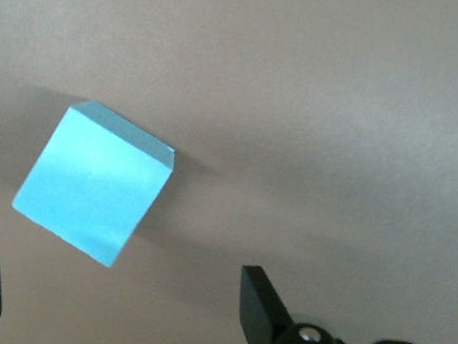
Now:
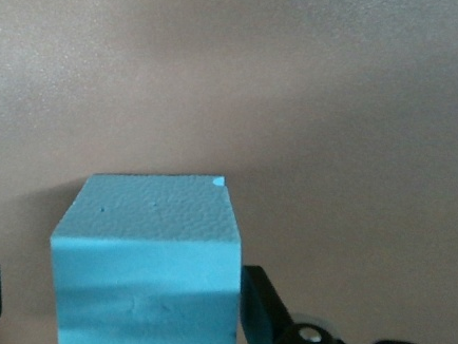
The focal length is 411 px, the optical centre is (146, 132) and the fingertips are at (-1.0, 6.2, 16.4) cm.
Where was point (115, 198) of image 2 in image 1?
[108, 117]
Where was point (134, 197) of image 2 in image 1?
[119, 124]
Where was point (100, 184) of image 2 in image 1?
[100, 106]
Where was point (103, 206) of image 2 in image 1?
[101, 115]
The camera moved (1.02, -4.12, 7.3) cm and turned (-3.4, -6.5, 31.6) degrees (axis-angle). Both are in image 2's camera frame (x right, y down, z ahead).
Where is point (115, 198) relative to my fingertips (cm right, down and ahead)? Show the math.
In image 1: (108, 117)
Lens distortion: small
With the camera's turn undone = (108, 117) rotated by (3.4, 6.5, -31.6) degrees = (144, 103)
Disparity in y = 103 - 198 = -95 px
Pixels from centre = 103 - 132 = -29 px
Depth = (focal length × move down - pixels from centre × move ahead) / disparity = (411 × (-4.12) - (-29) × 7.3) / (-95) = (-1693.32 - (-211.7)) / (-95) = -1481.62 / (-95) = 15.6 cm
Right of the camera = (x - centre x) × depth / focal length = (115 - 146) × 15.6 / 411 = -1.2 cm
Down from the camera = (y - centre y) × depth / focal length = (198 - 132) × 15.6 / 411 = 2.5 cm
From the fingertips = (right, down, depth) - fingertips = (-1.2, 2.5, 15.6) - (-1.0, 6.2, 16.4) = (-0.2, -3.7, -0.8) cm
Is that point where the fingertips would close? no
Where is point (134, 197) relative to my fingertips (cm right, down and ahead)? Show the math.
In image 1: (119, 124)
Lens distortion: small
With the camera's turn undone = (119, 124) rotated by (3.4, 6.5, -31.6) degrees = (157, 104)
Disparity in y = 104 - 197 = -93 px
Pixels from centre = 104 - 132 = -28 px
Depth = (focal length × move down - pixels from centre × move ahead) / disparity = (411 × (-4.12) - (-28) × 7.3) / (-93) = (-1693.32 - (-204.4)) / (-93) = -1488.92 / (-93) = 16.0 cm
Right of the camera = (x - centre x) × depth / focal length = (134 - 146) × 16.0 / 411 = -0.5 cm
Down from the camera = (y - centre y) × depth / focal length = (197 - 132) × 16.0 / 411 = 2.5 cm
From the fingertips = (right, down, depth) - fingertips = (-0.5, 2.5, 16.0) - (-1.0, 6.2, 16.4) = (0.5, -3.7, -0.4) cm
Is that point where the fingertips would close? no
